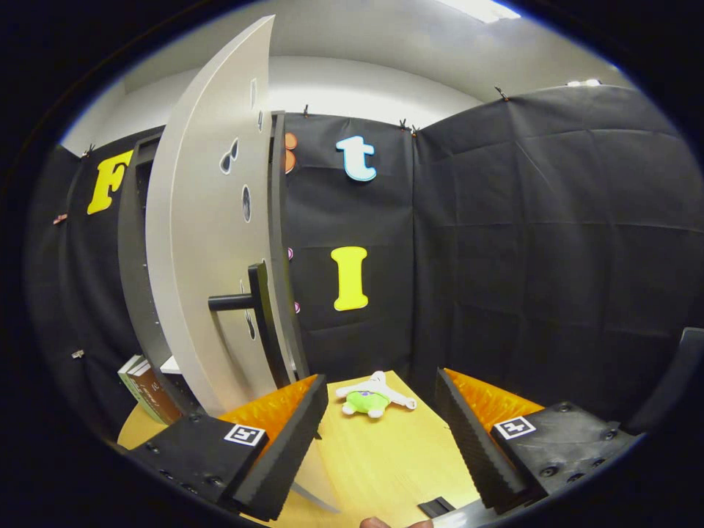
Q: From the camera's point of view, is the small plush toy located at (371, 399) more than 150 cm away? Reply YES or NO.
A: NO.
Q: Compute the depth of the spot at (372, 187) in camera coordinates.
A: Close to 109.6 cm.
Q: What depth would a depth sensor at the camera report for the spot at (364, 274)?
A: Maybe 112.1 cm.
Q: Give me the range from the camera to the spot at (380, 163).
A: 110.1 cm, roughly.
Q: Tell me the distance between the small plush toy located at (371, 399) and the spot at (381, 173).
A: 110.2 cm
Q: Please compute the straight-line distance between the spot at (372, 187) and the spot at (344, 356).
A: Best guess: 96.2 cm.
